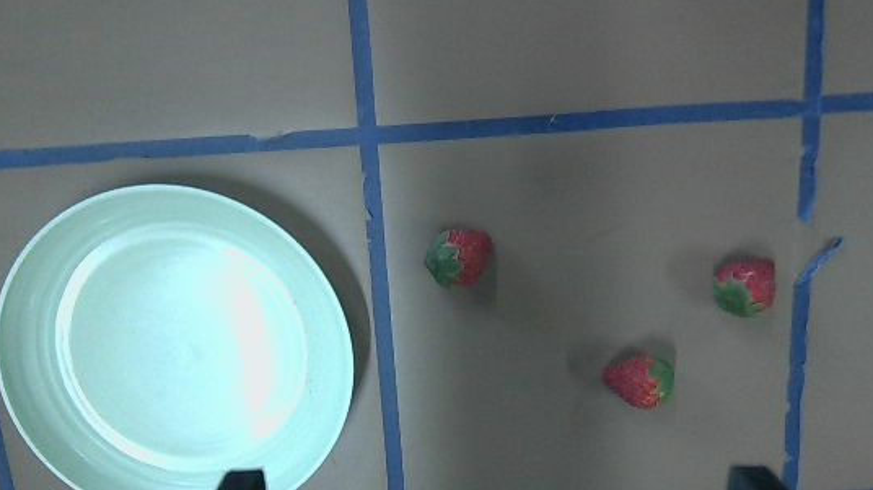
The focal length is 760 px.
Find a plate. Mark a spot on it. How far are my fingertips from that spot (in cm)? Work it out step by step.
Where the fingertips would meet: pixel (494, 489), depth ≈ 15.9 cm
Plate: pixel (171, 336), depth ≈ 43.7 cm
Ahead = object depth - fingertip depth = 43.7 - 15.9 = 27.8 cm
Right of the fingertips ≈ -16.5 cm
Down from the fingertips ≈ -2.0 cm
Total distance = sqrt(ahead^2 + right^2 + down^2) = sqrt(27.8^2 + (-16.5)^2 + (-2.0)^2) = 32.4 cm
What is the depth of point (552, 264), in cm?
43.1
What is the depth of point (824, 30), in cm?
39.8
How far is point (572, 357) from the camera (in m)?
0.45
